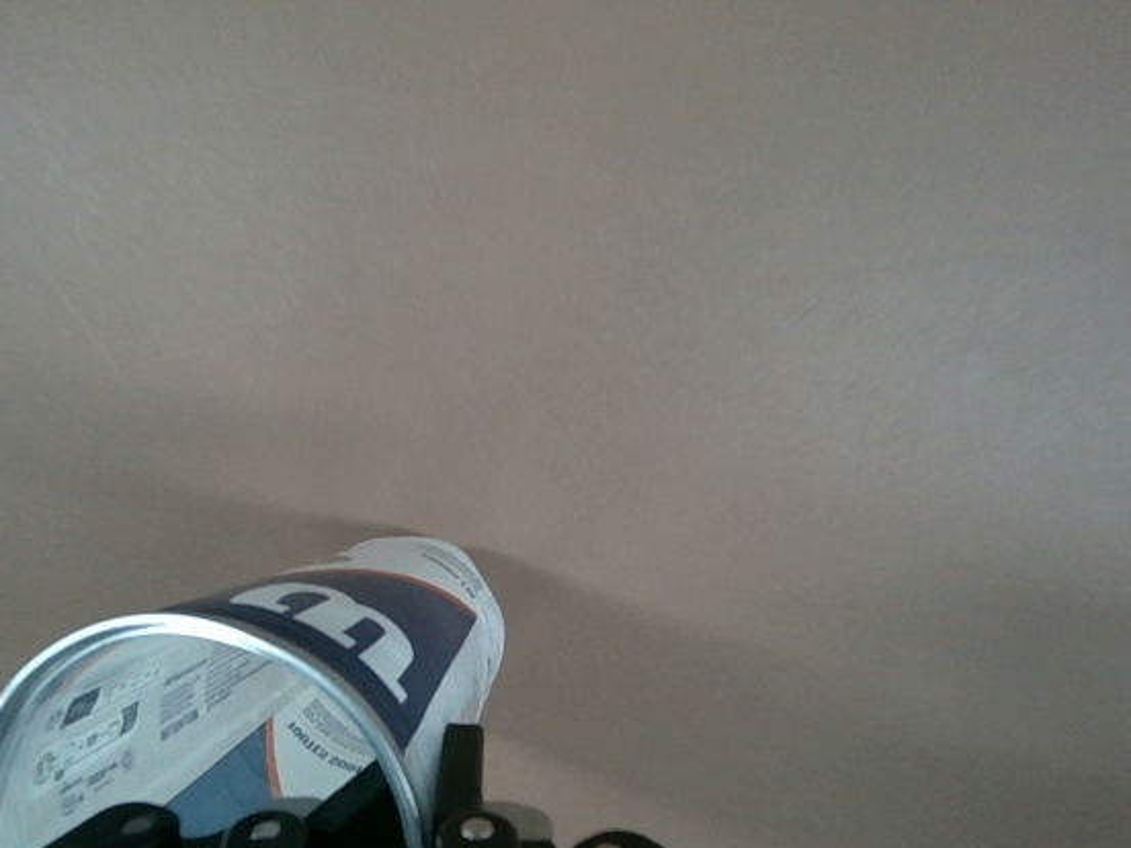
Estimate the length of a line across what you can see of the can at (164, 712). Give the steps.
True size ≈ 7.7 cm
Edges: (12, 679), (435, 771)
Apparent size = √((435 - 12)² + (771 - 679)²) = 433 px
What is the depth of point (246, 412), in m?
0.33
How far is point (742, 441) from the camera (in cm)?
31.2
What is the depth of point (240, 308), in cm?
32.1
